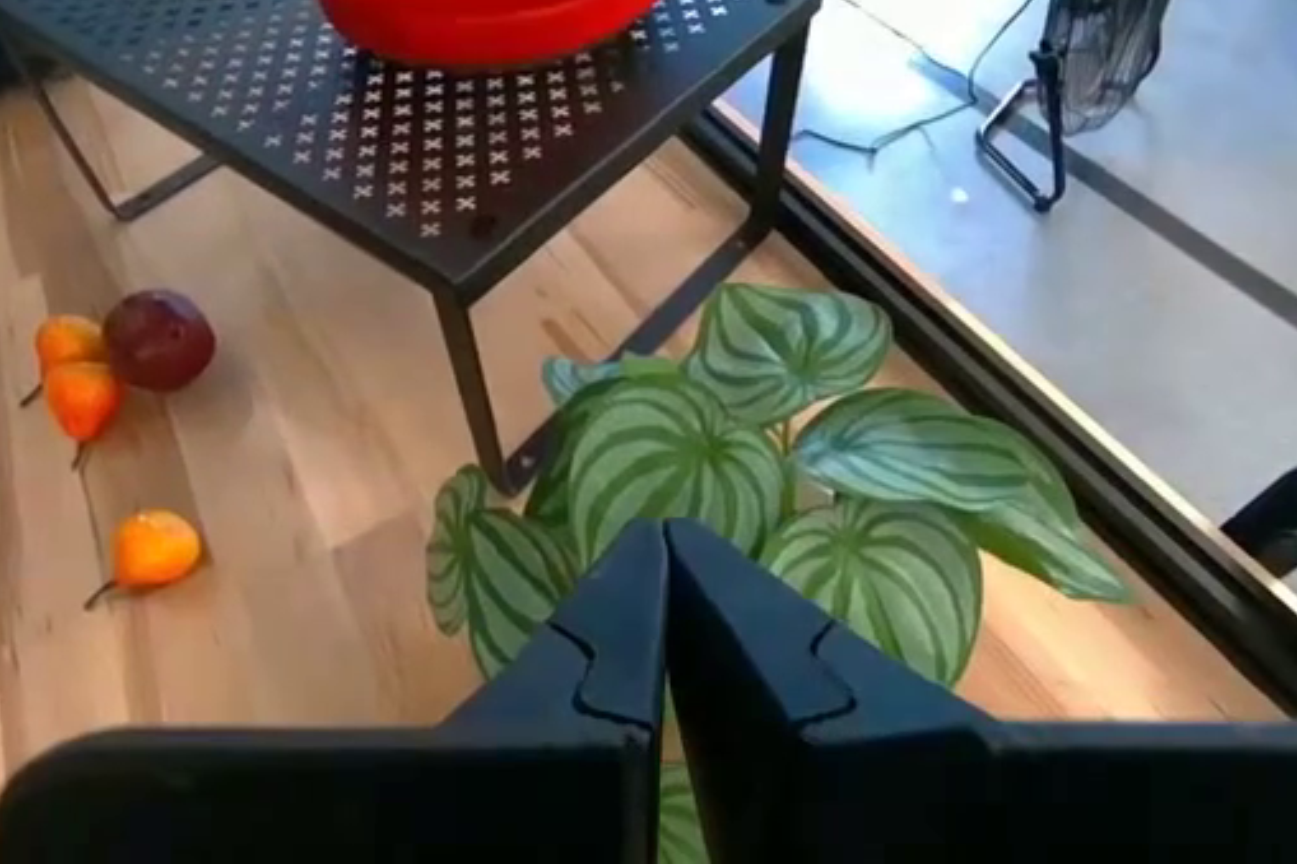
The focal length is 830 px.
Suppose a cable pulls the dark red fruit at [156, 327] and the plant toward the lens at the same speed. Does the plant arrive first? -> yes
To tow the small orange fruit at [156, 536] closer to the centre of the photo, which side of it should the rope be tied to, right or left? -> right
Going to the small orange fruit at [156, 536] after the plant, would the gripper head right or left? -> left
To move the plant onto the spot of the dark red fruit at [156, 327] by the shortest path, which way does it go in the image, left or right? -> left
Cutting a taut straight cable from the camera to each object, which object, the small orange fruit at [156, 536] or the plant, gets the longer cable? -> the small orange fruit
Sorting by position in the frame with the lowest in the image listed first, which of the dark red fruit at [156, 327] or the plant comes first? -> the plant
